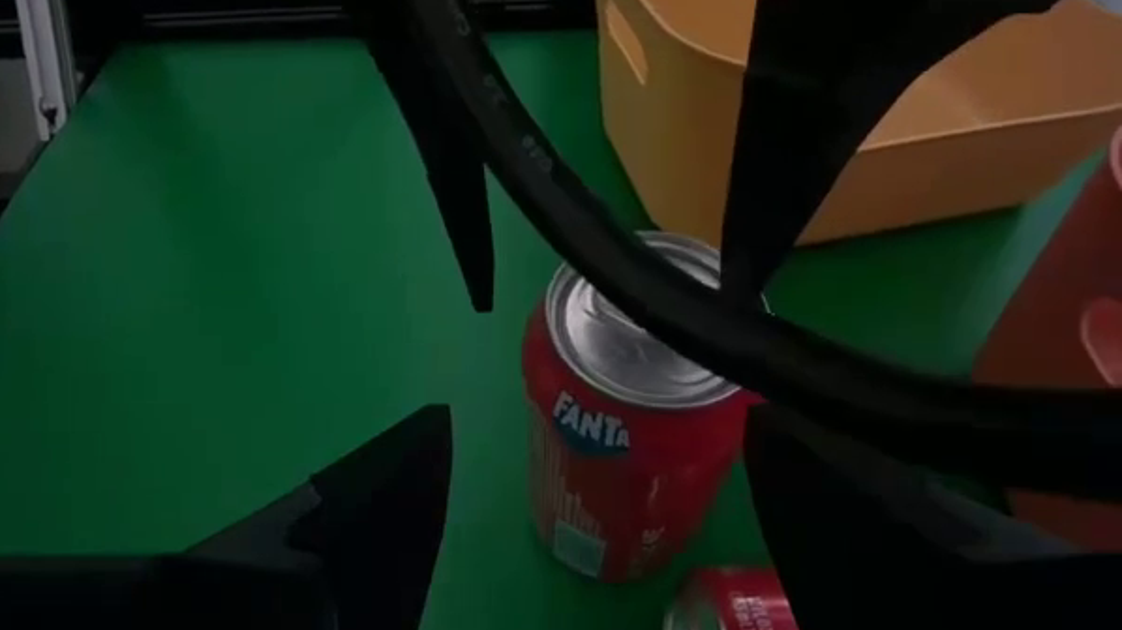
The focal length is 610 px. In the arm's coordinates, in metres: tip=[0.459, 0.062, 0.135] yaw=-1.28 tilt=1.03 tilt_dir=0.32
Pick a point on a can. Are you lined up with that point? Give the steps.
Can: pixel (636, 415)
Going straight down, the gripper lands at: (571, 617)
Error right in the image ≈ 0.014 m
Error up in the image ≈ 0.020 m
Image right, in the arm's axes = (cos(yaw), sin(yaw)) = (cos(-1.28), sin(-1.28)) = (0.287, -0.958)
Image up, in the arm's axes = (-sin(yaw), cos(yaw)) = (0.958, 0.287)
Move = error right × image right + error up × image up = 0.014 × (0.287, -0.958) + 0.020 × (0.958, 0.287) = (0.023, -0.008) m
Goal = tip + move = (0.459, 0.062) + (0.023, -0.008) = (0.482, 0.054) m
Distance to move = √(0.023² + (-0.008)²) = 0.024 m
Lined up (within 0.02 m)? 0.024 ≥ 0.02, so no
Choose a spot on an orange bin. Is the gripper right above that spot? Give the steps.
Orange bin: pixel (668, 59)
Going straight down, the gripper lands at: (571, 617)
Error right in the image ≈ 0.045 m
Error up in the image ≈ 0.186 m
Image right, in the arm's axes = (cos(yaw), sin(yaw)) = (cos(-1.28), sin(-1.28)) = (0.287, -0.958)
Image up, in the arm's axes = (-sin(yaw), cos(yaw)) = (0.958, 0.287)
Move = error right × image right + error up × image up = 0.045 × (0.287, -0.958) + 0.186 × (0.958, 0.287) = (0.191, 0.010) m
Goal = tip + move = (0.459, 0.062) + (0.191, 0.010) = (0.650, 0.072) m
Distance to move = √(0.191² + 0.010²) = 0.191 m
Lined up (within 0.02 m)? 0.191 ≥ 0.02, so no
